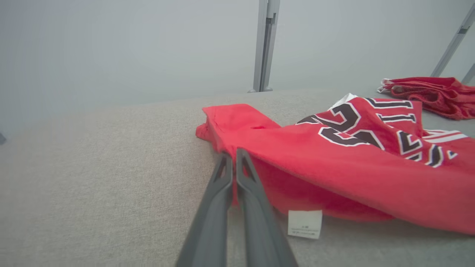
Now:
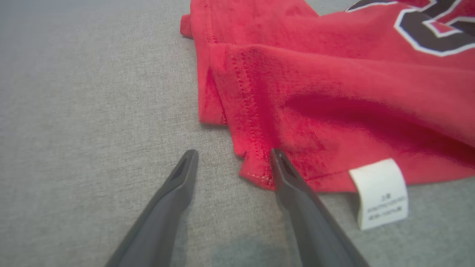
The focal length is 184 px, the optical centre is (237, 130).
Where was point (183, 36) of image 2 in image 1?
[197, 137]
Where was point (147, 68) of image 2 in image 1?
[174, 158]
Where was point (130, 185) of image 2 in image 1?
[161, 230]
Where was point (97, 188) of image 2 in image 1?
[143, 231]
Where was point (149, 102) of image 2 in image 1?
[174, 181]
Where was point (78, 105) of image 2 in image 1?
[133, 181]
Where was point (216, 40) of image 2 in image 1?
[215, 145]
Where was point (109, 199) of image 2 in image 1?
[149, 237]
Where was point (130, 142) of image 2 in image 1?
[162, 205]
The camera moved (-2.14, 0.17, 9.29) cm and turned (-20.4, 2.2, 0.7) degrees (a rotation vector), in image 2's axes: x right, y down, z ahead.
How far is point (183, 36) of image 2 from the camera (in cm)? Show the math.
Match in image 1: (197, 137)
Lens distortion: small
With the camera's turn undone = (197, 137) rotated by (20.4, -2.2, -0.7) degrees = (187, 70)
Disparity in y = 70 − 36 = 34 px
Pixels from centre = 70 − 130 = -60 px
Depth = (focal length × move down − pixels from centre × move ahead) / disparity = (184 × 0.17 − (-60) × 9.29) / 34 = (31.28 − (-557.4)) / 34 = 588.68 / 34 = 17.3 cm
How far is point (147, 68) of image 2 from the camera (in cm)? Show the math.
Match in image 1: (174, 158)
Lens distortion: small
With the camera's turn undone = (174, 158) rotated by (20.4, -2.2, -0.7) degrees = (165, 93)
Disparity in y = 93 − 68 = 25 px
Pixels from centre = 93 − 130 = -37 px
Depth = (focal length × move down − pixels from centre × move ahead) / disparity = (184 × 0.17 − (-37) × 9.29) / 25 = (31.28 − (-343.73)) / 25 = 375.01 / 25 = 15.0 cm
